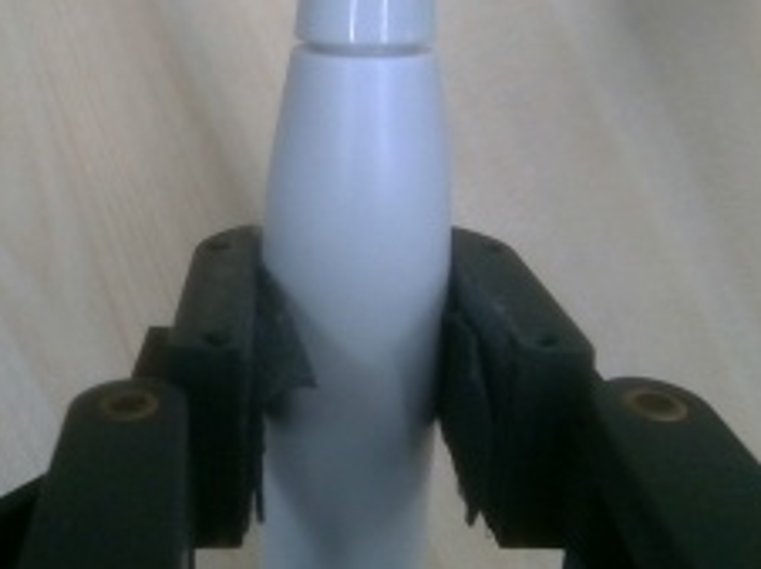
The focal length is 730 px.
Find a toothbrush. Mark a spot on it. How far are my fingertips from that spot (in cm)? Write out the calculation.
Where the fingertips would meet: at (336, 278), depth ~ 11.2 cm
Toothbrush: at (355, 203), depth ~ 8.1 cm
Forward = object depth - fingertip depth = 8.1 - 11.2 = -3.1 cm
Right of the fingertips ~ 0.0 cm
Down from the fingertips ~ -1.0 cm
Total distance = sqrt(forward**2 + right**2 + down**2) = sqrt((-3.1)**2 + 0.0**2 + (-1.0)**2) = 3.3 cm
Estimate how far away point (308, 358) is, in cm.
8.7
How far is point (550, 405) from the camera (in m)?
0.072
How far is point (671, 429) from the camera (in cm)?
6.5
